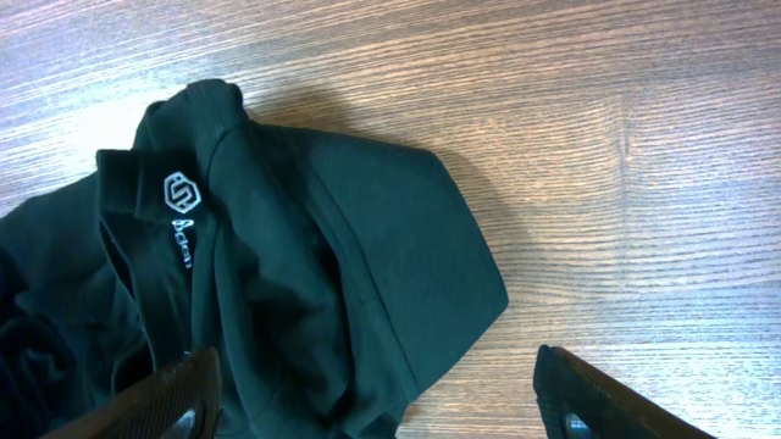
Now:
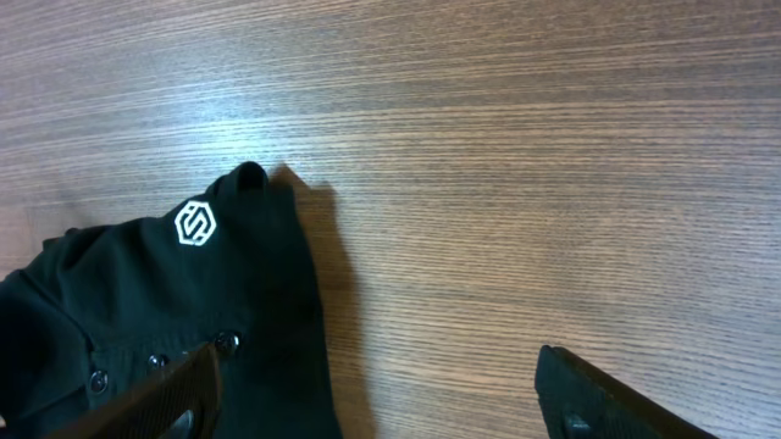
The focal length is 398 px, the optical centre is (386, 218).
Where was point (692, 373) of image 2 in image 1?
[530, 261]
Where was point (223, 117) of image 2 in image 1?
[88, 104]
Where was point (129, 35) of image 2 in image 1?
out of view
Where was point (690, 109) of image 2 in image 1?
[485, 31]
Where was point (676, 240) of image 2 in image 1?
[497, 147]
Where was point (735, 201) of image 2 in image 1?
[534, 105]
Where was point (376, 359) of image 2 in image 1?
hidden
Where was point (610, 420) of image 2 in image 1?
on the gripper
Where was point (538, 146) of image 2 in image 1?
[371, 84]
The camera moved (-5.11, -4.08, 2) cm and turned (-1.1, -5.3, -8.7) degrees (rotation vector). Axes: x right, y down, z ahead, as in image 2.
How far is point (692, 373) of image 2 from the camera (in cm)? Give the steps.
In image 1: (530, 261)
Lens distortion: small
Corrected for the turn = (530, 261) rotated by (1.1, 5.3, 8.7) degrees = (565, 280)
Shift in x = 565 - 692 = -127 px
Pixels from centre = 565 - 386 = 179 px
Depth = (focal length * move right - pixels from centre * move ahead) / shift = (398 * (-5.11) - 179 * 2) / (-127) = (-2033.78 - 358) / (-127) = -2391.78 / (-127) = 18.8 cm
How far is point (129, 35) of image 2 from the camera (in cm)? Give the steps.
In image 1: out of view, so can't triangulate
Depth ~ 25.3 cm
